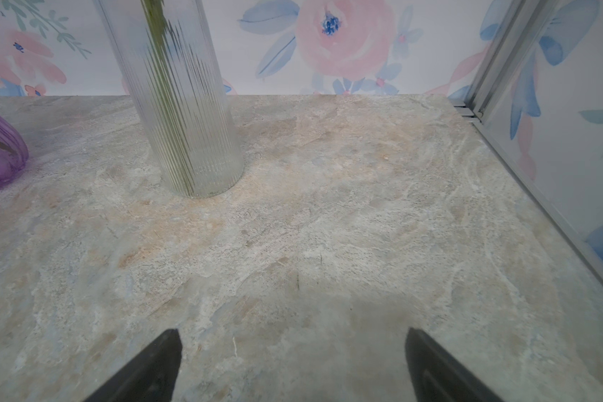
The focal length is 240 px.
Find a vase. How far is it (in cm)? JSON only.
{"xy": [156, 24], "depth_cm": 16.9}
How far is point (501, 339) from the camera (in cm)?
16.4
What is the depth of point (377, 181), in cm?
26.3
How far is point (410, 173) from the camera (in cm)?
27.2
